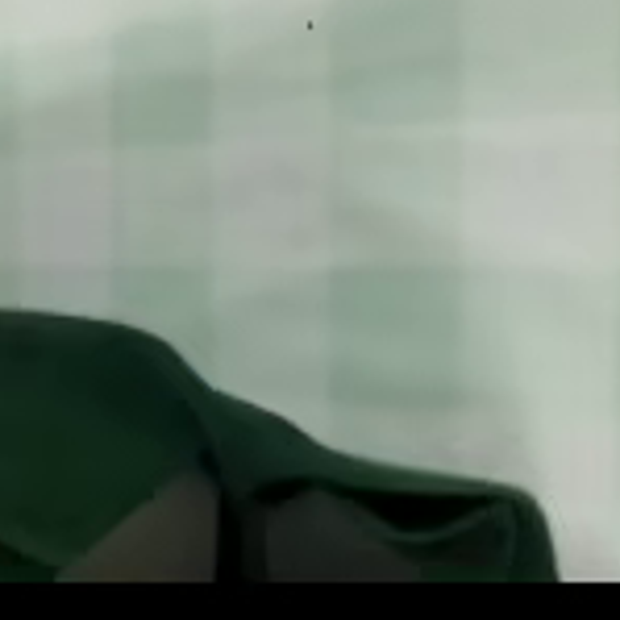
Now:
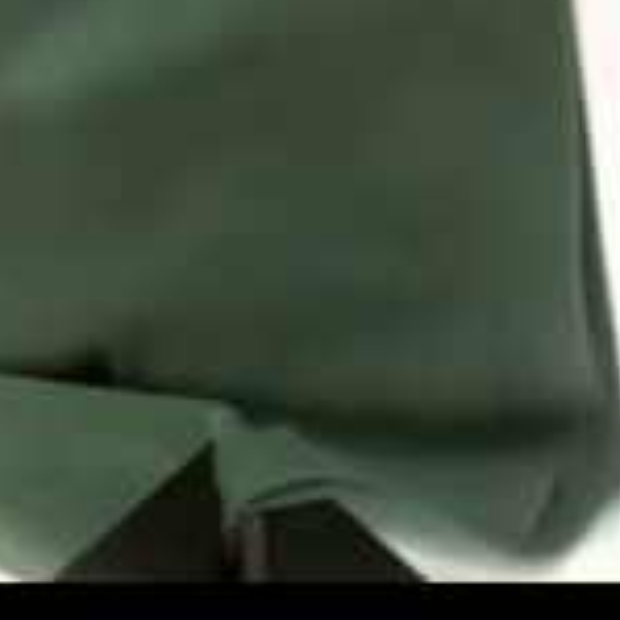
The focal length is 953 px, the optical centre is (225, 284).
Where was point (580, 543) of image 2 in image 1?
out of view
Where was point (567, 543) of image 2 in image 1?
out of view
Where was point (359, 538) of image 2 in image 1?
on the gripper
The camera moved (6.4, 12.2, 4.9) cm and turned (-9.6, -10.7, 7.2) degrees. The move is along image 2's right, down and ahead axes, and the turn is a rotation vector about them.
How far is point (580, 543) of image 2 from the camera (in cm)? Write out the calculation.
Same point in image 1: out of view, so can't triangulate
Estimated depth ~ 23.7 cm
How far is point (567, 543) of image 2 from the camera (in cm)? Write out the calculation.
Same point in image 1: out of view, so can't triangulate
Estimated depth ~ 23.9 cm
